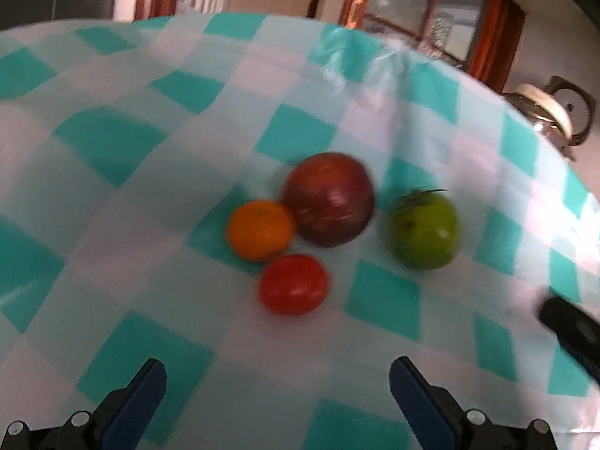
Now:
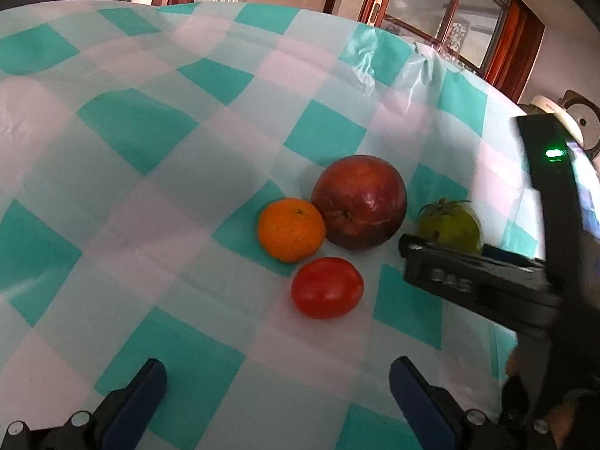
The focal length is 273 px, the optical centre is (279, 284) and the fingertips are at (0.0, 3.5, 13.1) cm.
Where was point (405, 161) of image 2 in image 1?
[377, 155]
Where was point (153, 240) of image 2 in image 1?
[130, 247]
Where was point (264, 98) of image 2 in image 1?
[235, 105]
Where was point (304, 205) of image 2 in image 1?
[272, 205]
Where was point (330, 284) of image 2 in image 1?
[297, 280]
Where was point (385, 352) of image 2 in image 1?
[359, 346]
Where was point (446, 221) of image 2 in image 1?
[419, 212]
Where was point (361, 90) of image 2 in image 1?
[330, 89]
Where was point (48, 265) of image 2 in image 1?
[34, 275]
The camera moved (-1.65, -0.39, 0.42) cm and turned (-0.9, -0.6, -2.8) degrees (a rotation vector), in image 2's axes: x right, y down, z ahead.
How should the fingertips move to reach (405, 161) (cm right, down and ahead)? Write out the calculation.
In image 1: (377, 155)
Lens distortion: too large to triangulate
Depth by eye ≈ 21.0 cm
Right of the camera ≈ 11.4 cm
Down from the camera ≈ -11.2 cm
From the fingertips = (right, down, depth) - fingertips = (11.4, -11.2, 21.0) - (0.0, 3.5, 13.1) = (11.4, -14.7, 7.9) cm
Between the fingers? no
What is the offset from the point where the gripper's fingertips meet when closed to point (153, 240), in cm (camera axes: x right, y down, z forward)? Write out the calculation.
In image 1: (130, 247)
Lens distortion: too large to triangulate
Depth by eye ≈ 15.1 cm
Right of the camera ≈ -7.6 cm
Down from the camera ≈ -2.7 cm
From the fingertips = (right, down, depth) - fingertips = (-7.6, -2.7, 15.1) - (0.0, 3.5, 13.1) = (-7.6, -6.2, 2.0) cm
Between the fingers? no
